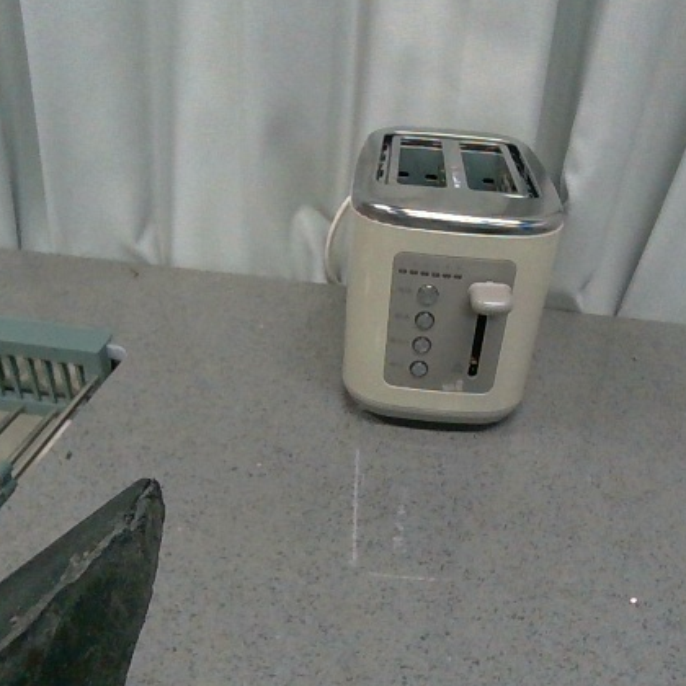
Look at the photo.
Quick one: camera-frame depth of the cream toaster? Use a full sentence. The distance from the camera to the cream toaster is 436 mm.
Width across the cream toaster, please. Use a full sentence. For the cream toaster, the width is 143 mm.
